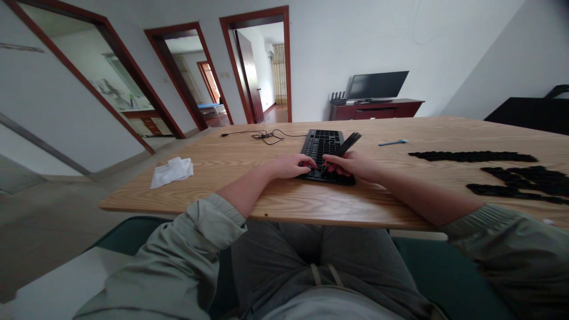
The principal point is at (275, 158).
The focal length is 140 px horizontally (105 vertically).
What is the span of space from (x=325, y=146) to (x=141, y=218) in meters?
0.968

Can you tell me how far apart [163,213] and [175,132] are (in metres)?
2.966

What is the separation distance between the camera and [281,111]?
19.136 ft

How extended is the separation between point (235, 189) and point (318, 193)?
0.591 feet

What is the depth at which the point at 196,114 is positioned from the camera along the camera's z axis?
285.1 centimetres

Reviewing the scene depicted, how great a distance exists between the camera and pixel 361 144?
50.7 centimetres

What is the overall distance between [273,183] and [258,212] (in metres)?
0.096

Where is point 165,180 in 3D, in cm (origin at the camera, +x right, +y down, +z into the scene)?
(-31.6, 8.4, 39.4)

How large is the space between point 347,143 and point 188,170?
0.459 metres

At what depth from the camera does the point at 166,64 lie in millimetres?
2103

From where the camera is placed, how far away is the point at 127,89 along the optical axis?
2531 mm

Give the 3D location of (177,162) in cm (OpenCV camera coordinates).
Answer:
(-33.5, 1.8, 46.7)

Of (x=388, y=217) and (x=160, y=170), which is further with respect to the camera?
(x=160, y=170)

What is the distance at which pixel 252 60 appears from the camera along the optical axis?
245.9 centimetres

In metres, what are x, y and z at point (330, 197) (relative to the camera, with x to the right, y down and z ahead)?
(0.117, 0.111, 0.293)

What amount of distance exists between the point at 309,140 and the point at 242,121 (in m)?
2.437

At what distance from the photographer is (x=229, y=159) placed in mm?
479

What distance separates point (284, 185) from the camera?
334 mm

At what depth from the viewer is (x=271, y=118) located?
4.989m
